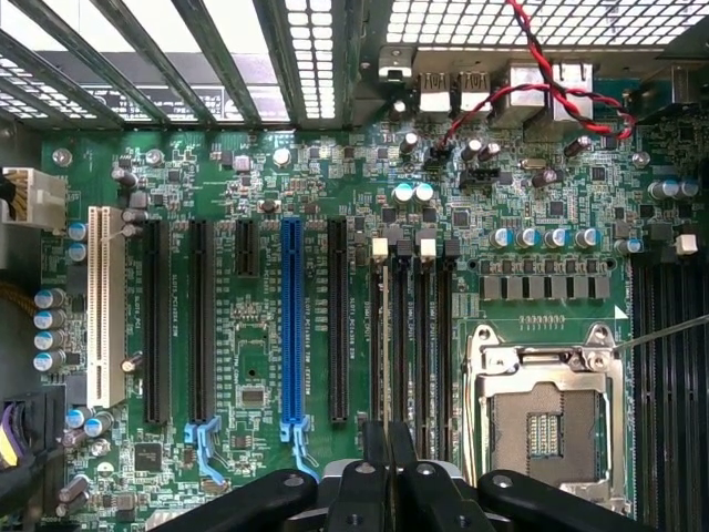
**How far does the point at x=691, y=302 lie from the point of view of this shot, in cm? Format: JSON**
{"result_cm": 20.4}

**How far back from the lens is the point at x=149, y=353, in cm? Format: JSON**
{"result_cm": 19.5}

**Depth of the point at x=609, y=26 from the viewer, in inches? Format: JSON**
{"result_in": 6.2}

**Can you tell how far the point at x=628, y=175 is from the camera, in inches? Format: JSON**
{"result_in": 8.2}

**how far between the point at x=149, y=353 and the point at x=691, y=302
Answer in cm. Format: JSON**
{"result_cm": 25.3}

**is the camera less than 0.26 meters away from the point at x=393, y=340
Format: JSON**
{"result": true}

